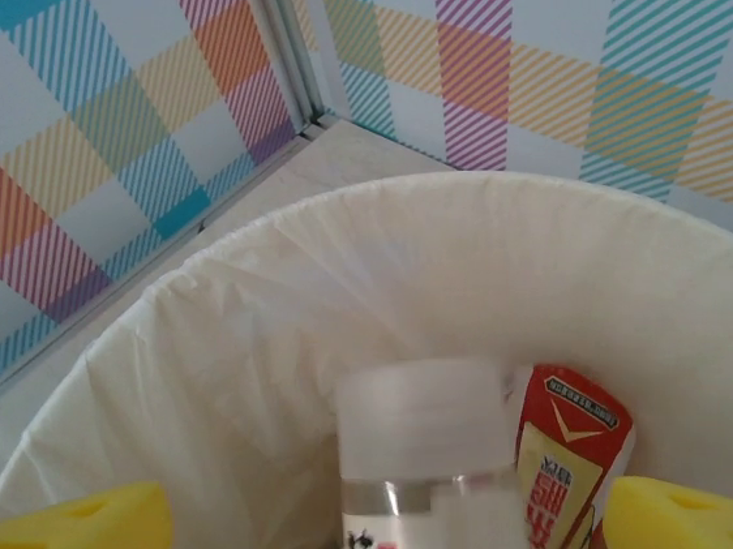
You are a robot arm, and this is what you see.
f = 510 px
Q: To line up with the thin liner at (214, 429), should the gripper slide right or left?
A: left
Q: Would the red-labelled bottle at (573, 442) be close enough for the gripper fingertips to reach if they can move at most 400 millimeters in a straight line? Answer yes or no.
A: yes
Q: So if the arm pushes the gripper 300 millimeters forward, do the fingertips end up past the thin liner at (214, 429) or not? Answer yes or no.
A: yes
